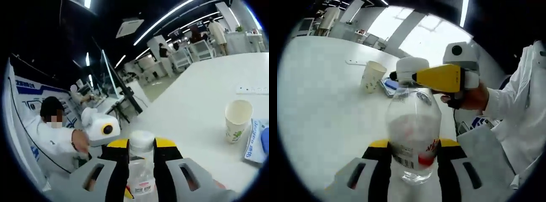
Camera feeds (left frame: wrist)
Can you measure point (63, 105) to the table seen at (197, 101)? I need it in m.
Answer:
approx. 4.465 m
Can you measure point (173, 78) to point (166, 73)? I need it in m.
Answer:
approx. 0.826 m
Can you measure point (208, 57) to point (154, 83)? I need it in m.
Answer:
approx. 2.732 m
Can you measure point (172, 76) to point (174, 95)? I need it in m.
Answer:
approx. 3.162 m
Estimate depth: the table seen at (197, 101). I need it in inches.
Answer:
approx. 12.0 in
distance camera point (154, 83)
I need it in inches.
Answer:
approx. 159.5 in
